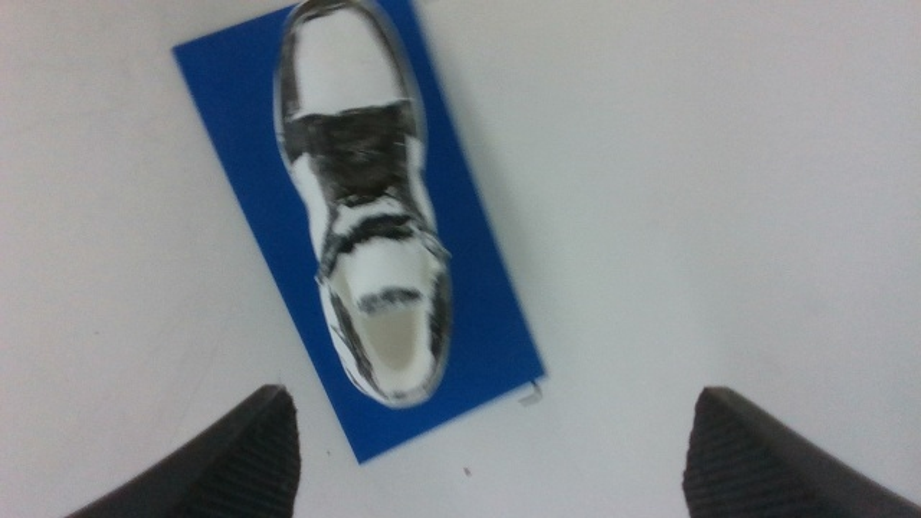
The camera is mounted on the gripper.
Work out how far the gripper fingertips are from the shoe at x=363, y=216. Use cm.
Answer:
11.0
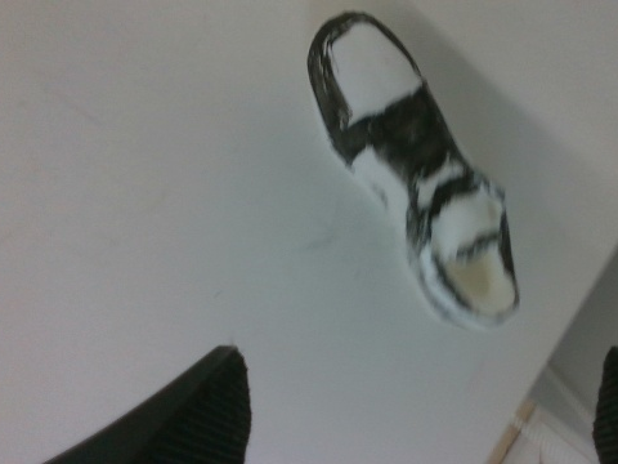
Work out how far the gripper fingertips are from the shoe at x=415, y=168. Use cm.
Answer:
14.1
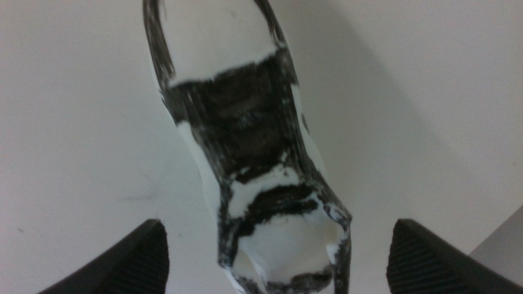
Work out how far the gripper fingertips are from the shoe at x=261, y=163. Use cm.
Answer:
2.9
